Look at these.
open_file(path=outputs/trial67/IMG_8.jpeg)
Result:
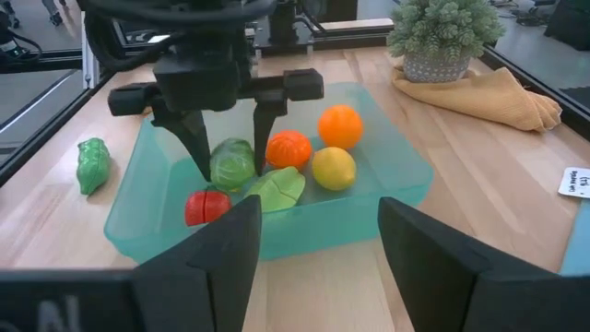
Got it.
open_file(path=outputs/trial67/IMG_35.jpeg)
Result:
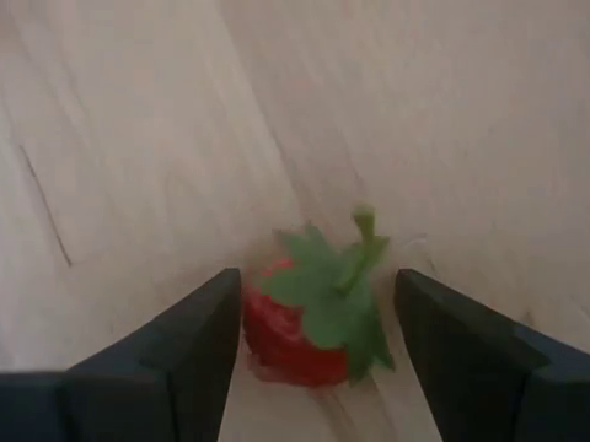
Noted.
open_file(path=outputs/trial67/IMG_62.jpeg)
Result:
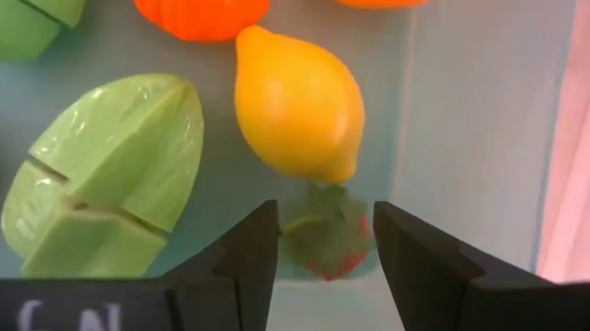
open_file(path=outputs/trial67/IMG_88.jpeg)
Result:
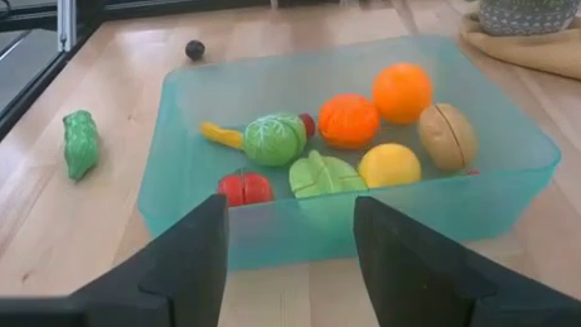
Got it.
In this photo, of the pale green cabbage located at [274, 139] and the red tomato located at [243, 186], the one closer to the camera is the red tomato.
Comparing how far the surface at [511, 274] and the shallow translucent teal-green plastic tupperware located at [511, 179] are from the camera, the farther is the shallow translucent teal-green plastic tupperware located at [511, 179].
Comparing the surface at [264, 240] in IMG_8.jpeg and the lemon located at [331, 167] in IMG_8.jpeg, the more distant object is the lemon located at [331, 167] in IMG_8.jpeg.
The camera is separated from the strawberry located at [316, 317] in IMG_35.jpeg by 9.5 centimeters.
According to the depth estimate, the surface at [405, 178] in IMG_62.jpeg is 15.7 centimeters from the camera.
